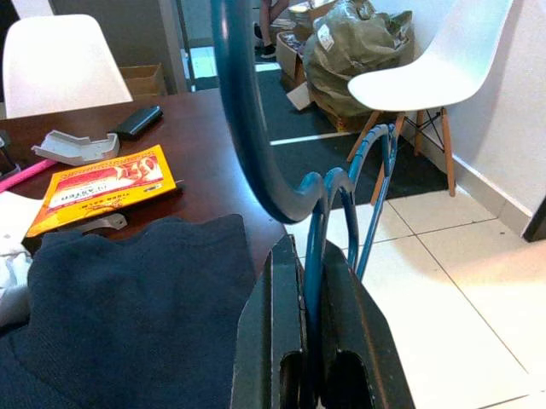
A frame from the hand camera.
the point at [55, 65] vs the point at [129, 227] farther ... point at [55, 65]
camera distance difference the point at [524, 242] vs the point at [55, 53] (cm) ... 38.7
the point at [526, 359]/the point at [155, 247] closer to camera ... point at [155, 247]
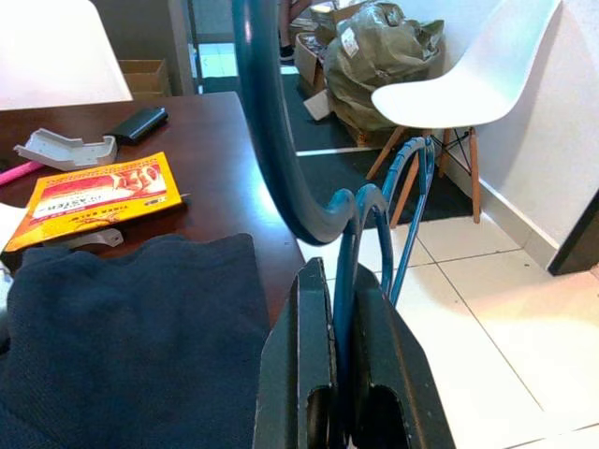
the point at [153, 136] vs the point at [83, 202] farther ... point at [153, 136]
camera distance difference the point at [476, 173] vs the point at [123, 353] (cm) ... 130.7
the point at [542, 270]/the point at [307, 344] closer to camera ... point at [307, 344]
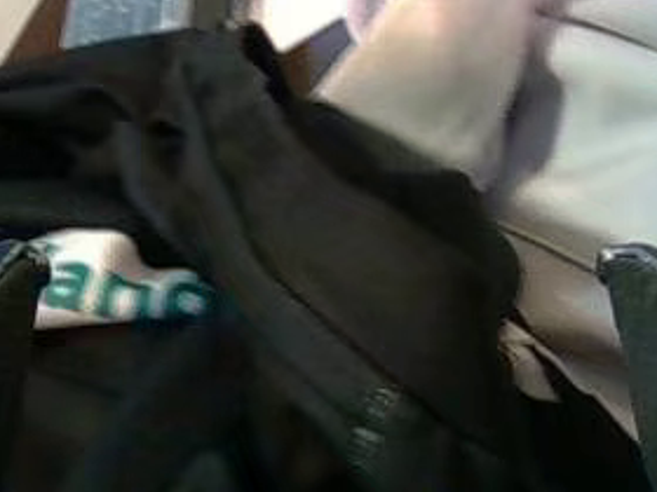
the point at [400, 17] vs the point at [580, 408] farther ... point at [400, 17]
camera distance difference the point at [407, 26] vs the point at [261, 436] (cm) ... 7.2
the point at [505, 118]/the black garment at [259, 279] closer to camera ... black garment at [259, 279]
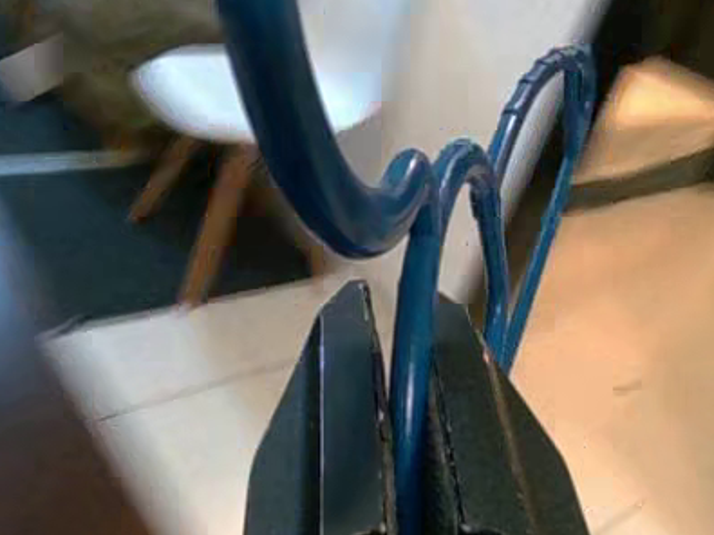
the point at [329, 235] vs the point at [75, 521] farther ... point at [75, 521]
